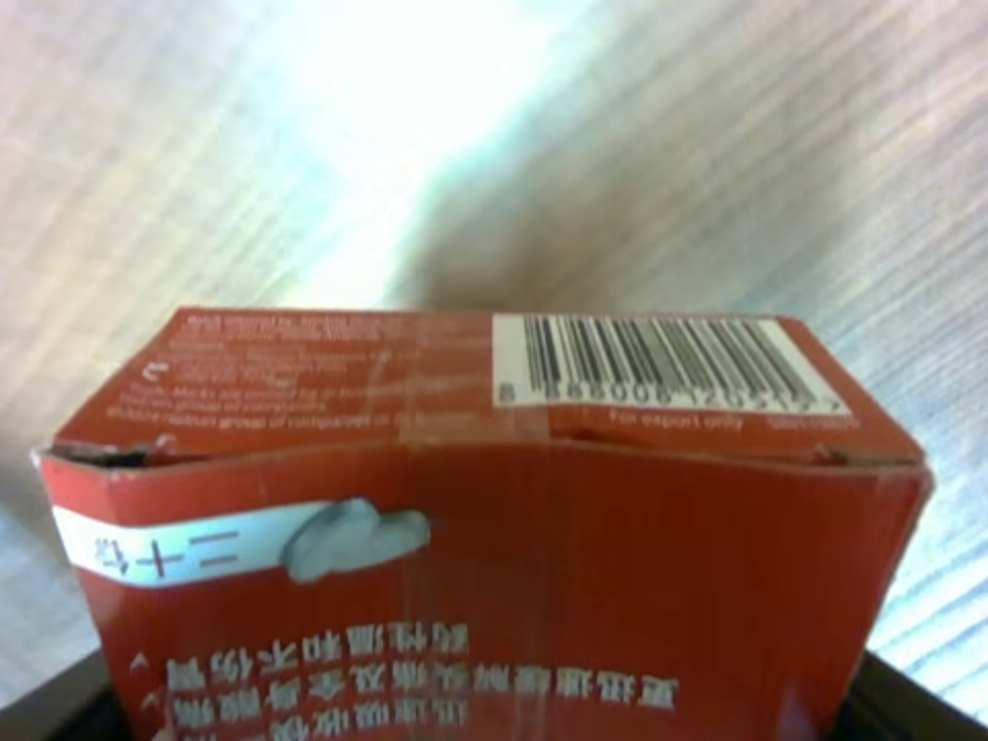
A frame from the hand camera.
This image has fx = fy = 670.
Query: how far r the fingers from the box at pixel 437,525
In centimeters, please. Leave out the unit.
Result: 4.5
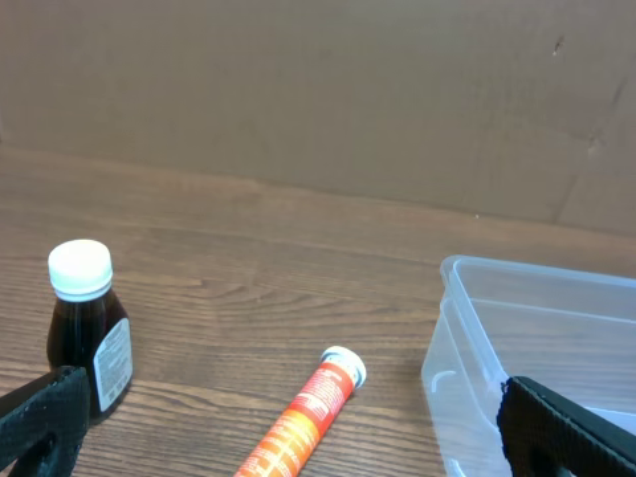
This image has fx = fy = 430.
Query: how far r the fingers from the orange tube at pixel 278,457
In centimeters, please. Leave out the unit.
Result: 15.4
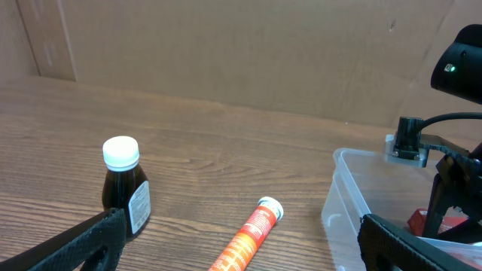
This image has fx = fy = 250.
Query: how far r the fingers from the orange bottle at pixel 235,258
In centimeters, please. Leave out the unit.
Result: 15.5
